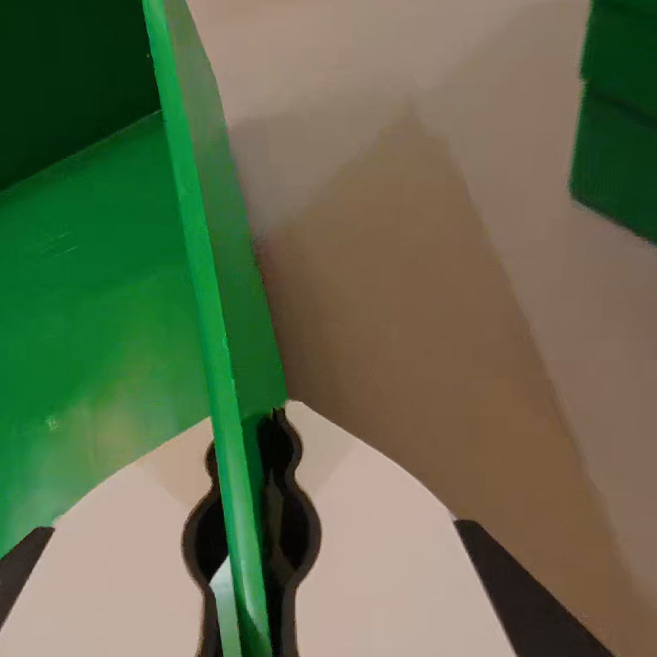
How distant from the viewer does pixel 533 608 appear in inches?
3.09

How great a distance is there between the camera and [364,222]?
0.876 feet

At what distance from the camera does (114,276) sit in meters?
0.264

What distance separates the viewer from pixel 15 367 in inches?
10.00

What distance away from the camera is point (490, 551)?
3.50 inches

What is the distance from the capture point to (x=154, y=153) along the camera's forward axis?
0.288m
